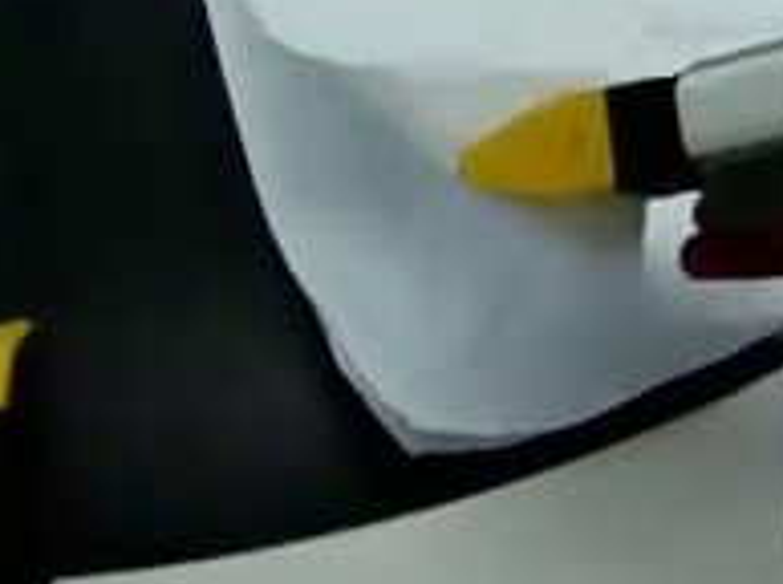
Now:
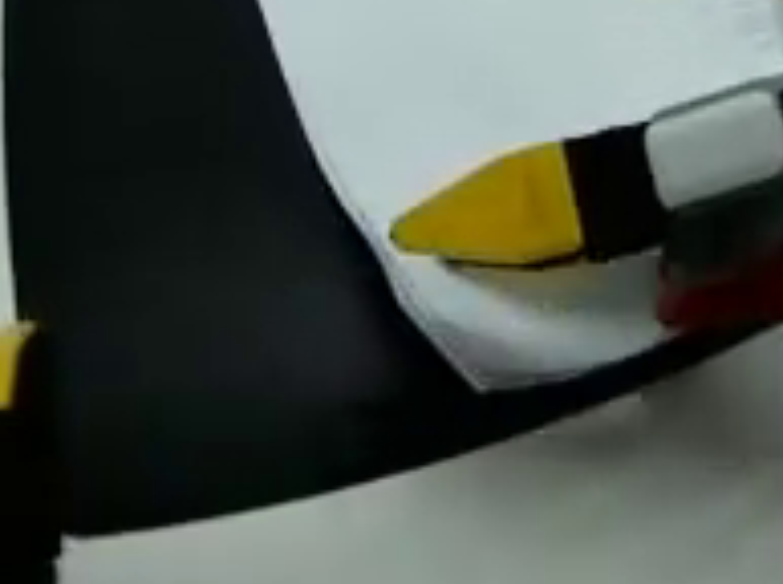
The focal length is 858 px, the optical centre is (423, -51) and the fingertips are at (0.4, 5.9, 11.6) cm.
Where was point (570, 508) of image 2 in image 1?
[565, 552]
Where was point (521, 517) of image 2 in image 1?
[519, 558]
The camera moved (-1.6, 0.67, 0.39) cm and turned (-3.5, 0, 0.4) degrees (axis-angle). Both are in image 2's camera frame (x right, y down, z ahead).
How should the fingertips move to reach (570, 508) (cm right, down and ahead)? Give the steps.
In image 1: (565, 552)
Lens distortion: too large to triangulate
Depth by eye ~ 20.5 cm
Right of the camera ~ 4.2 cm
Down from the camera ~ 16.1 cm
From the fingertips = (right, down, depth) - fingertips = (4.2, 16.1, 20.5) - (0.4, 5.9, 11.6) = (3.8, 10.2, 8.9) cm
Between the fingers? no
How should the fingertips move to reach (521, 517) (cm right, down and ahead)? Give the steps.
In image 1: (519, 558)
Lens distortion: too large to triangulate
Depth by eye ~ 20.2 cm
Right of the camera ~ 2.8 cm
Down from the camera ~ 16.0 cm
From the fingertips = (right, down, depth) - fingertips = (2.8, 16.0, 20.2) - (0.4, 5.9, 11.6) = (2.4, 10.1, 8.6) cm
Between the fingers? no
